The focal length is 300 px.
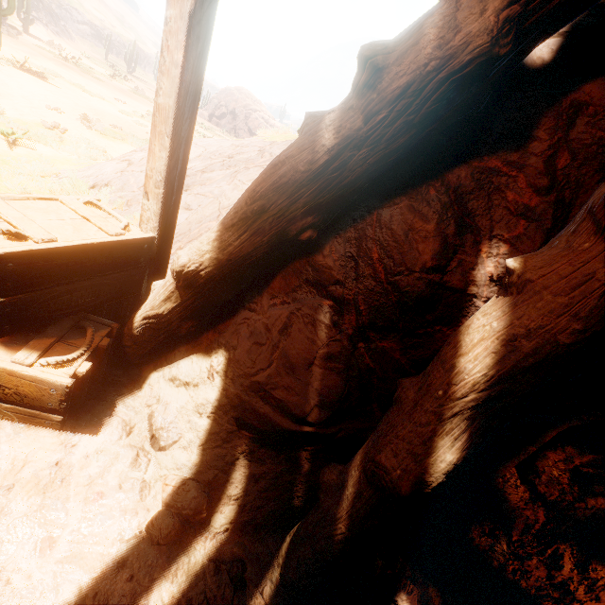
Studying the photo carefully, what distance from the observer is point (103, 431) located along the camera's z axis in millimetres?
2084

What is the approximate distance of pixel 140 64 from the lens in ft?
192

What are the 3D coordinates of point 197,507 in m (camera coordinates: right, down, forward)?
(-0.66, 1.27, 1.88)

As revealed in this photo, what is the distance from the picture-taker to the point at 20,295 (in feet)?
5.76

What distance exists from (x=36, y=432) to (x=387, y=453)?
7.04 feet

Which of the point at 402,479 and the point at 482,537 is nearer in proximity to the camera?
the point at 402,479

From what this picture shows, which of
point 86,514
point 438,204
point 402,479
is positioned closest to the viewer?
point 402,479

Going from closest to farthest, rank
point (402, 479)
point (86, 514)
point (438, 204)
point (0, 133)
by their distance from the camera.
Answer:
1. point (402, 479)
2. point (438, 204)
3. point (86, 514)
4. point (0, 133)

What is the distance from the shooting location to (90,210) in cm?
228

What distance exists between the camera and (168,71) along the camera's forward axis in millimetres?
1984

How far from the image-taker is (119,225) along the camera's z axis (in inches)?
90.2

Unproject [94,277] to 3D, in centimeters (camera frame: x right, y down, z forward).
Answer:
(-148, -18, 215)

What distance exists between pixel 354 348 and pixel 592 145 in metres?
1.35

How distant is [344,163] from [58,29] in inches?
1964

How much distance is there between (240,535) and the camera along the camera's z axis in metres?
2.01

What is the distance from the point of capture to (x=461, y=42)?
1067mm

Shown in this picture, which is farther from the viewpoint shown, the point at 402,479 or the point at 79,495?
the point at 79,495

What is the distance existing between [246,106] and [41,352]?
3875 cm

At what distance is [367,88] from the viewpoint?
124cm

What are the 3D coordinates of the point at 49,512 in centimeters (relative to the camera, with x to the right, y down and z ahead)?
(-139, 116, 166)

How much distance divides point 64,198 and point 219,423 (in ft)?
6.62

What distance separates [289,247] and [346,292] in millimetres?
488

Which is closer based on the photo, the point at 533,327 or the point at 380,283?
the point at 533,327
